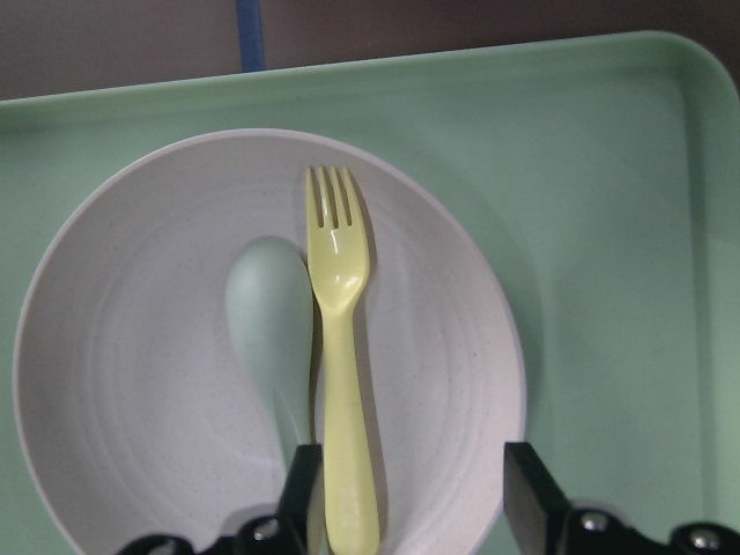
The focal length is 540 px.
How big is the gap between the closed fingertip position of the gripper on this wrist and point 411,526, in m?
0.071

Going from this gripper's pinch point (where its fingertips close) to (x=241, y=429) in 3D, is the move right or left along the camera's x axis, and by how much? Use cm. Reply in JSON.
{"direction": "left", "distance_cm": 6.7}

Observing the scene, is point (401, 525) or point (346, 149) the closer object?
point (346, 149)

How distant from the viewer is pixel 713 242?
20.8cm

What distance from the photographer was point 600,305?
215 mm

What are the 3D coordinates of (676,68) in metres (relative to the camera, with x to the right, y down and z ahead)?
(0.117, -0.081, 0.205)

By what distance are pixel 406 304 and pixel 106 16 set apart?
0.584 ft

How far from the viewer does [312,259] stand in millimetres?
215

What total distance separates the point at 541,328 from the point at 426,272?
2.09 inches

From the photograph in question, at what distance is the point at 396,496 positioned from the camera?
22.3cm

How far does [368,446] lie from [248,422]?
5.3 centimetres

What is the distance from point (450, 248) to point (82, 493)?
17.7cm

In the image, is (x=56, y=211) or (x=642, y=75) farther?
(x=56, y=211)

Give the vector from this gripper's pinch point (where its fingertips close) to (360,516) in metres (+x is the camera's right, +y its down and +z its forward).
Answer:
(-0.017, 0.035, 0.050)

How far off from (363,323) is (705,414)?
14.1 centimetres

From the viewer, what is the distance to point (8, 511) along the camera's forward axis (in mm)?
244

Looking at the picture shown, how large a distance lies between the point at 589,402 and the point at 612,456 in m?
0.024

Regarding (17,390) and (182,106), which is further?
(182,106)

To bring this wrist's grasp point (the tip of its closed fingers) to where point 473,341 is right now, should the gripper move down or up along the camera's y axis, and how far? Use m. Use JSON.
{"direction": "up", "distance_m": 0.033}

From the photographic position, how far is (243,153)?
20.4 cm

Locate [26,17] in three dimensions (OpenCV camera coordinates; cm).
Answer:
(-15.1, -11.5, 23.3)

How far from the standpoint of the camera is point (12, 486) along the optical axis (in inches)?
9.57

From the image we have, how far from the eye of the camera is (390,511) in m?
0.222

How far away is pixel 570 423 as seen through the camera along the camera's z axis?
21.8 cm

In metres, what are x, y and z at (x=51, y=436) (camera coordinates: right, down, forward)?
(-0.128, 0.063, 0.214)
